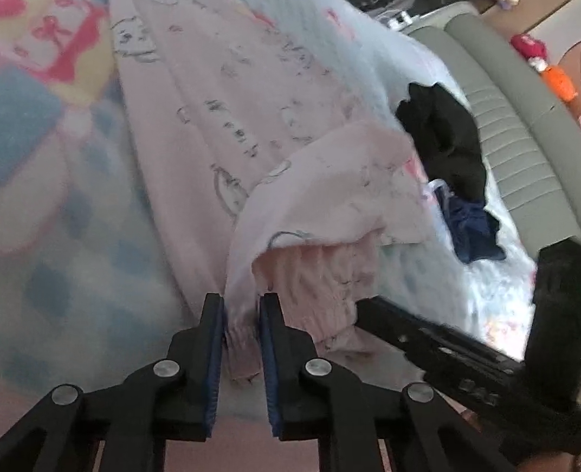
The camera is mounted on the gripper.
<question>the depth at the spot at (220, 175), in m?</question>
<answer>0.161 m, roughly.</answer>
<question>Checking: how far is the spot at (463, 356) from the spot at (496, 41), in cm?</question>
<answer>My estimate is 154.0 cm.</answer>
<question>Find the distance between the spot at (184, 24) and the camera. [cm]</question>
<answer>The camera is 21.0 cm from the spot at (184, 24).</answer>
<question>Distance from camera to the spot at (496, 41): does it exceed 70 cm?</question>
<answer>Yes</answer>
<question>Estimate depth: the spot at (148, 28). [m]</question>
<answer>Roughly 0.173 m.</answer>
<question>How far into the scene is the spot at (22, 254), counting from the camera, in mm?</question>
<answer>The camera is 72 mm from the spot at (22, 254).</answer>
